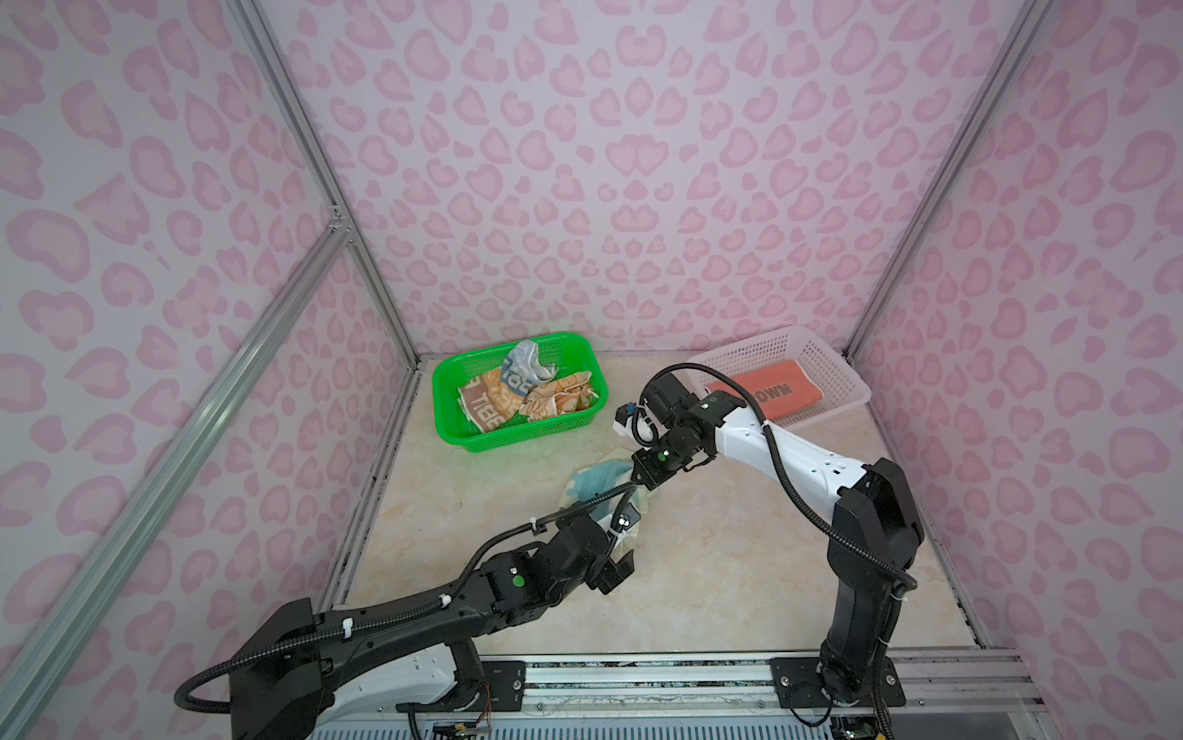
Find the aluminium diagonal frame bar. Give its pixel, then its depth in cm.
(330, 249), 87.2 cm
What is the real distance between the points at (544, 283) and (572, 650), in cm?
77.4
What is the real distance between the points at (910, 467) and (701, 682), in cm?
68.2
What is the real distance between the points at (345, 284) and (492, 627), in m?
0.798
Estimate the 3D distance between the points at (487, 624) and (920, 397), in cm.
99.6
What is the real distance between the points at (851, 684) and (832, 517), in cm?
33.1
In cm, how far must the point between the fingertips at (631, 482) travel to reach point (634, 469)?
11.1
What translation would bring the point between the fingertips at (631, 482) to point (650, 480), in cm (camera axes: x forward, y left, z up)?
-11.4, -2.5, 2.6
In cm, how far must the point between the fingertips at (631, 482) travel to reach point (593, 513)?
14.0
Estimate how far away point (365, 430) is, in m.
1.065
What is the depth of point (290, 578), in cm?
81.9
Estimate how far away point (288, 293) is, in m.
0.783
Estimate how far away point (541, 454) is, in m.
1.048
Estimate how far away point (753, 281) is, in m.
1.103
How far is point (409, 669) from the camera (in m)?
0.576
